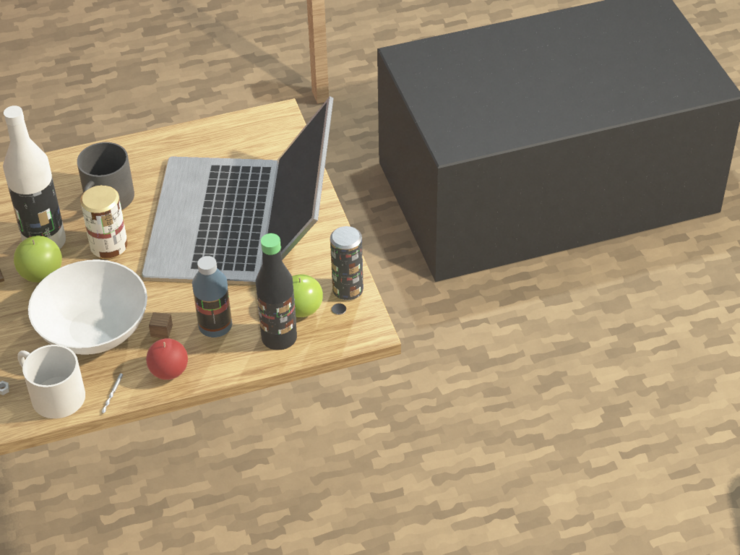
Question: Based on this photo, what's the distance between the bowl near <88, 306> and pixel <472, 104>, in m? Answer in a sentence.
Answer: Taking depth into account, the bowl near <88, 306> and pixel <472, 104> are 1.4m apart.

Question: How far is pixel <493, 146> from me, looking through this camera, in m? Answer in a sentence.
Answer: Judging by eye, pixel <493, 146> is 3.6m from the camera.

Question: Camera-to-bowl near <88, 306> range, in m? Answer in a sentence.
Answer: The camera sees the bowl near <88, 306> at a depth of 2.6m.

